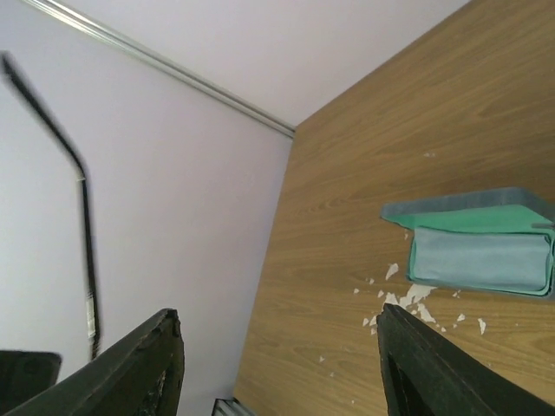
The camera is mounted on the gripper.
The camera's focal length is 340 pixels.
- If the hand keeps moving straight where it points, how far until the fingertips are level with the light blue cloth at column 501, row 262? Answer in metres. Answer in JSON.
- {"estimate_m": 0.213}
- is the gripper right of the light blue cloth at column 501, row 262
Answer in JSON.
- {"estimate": false}
